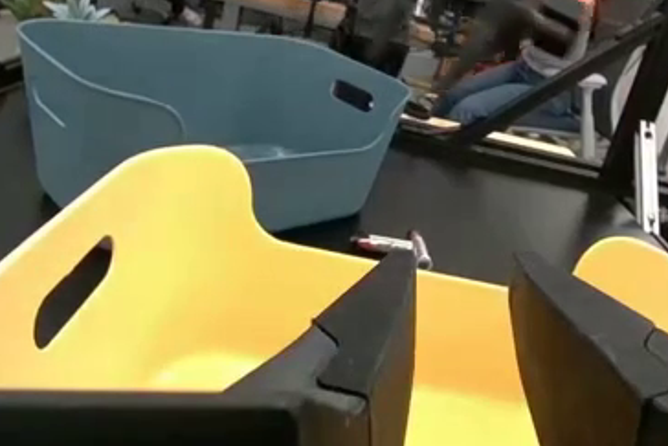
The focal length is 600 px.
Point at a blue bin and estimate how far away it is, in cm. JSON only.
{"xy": [301, 133], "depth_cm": 62.6}
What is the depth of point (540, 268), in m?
0.095
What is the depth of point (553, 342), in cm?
8.1
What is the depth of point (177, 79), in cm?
55.8
